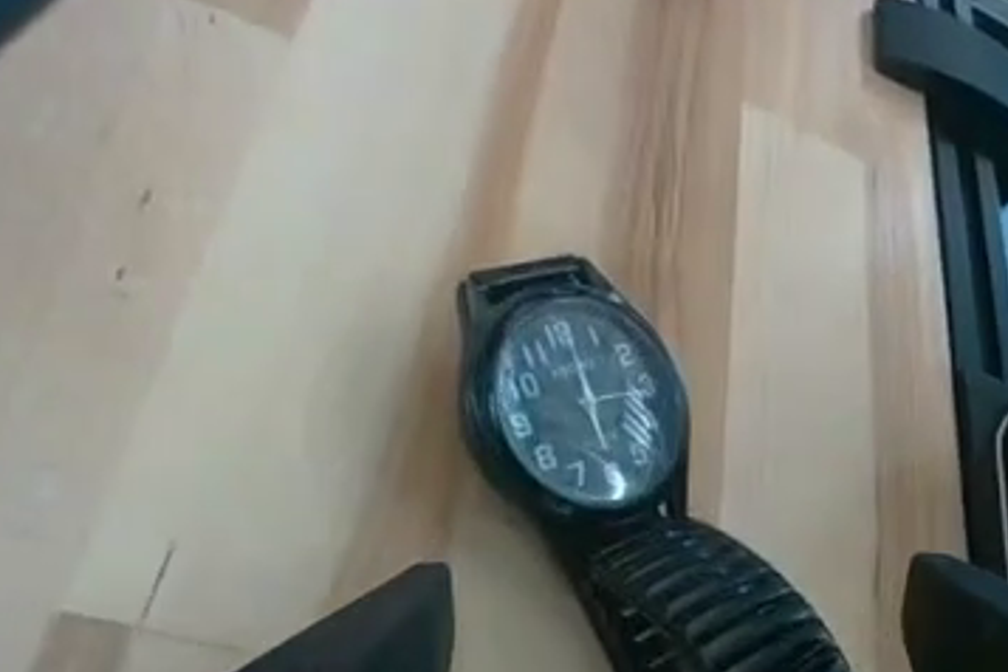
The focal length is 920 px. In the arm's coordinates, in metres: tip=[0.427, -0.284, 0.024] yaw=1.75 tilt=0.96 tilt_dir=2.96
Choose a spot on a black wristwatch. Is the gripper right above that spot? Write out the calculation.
Black wristwatch: pixel (645, 563)
Going straight down, the gripper lands at: (647, 622)
Error right in the image ≈ -0.001 m
Error up in the image ≈ 0.008 m
Image right, in the arm's axes = (cos(yaw), sin(yaw)) = (cos(1.75), sin(1.75)) = (-0.178, 0.984)
Image up, in the arm's axes = (-sin(yaw), cos(yaw)) = (-0.984, -0.178)
Move = error right * image right + error up * image up = -0.001 * (-0.178, 0.984) + 0.008 * (-0.984, -0.178) = (-0.008, -0.002) m
New position = tip + move = (0.427, -0.284) + (-0.008, -0.002) = (0.419, -0.286) m
Distance to move = sqrt((-0.008)^2 + (-0.002)^2) = 0.008 m
Lined up (within 0.02 m)? 0.008 < 0.02, so yes
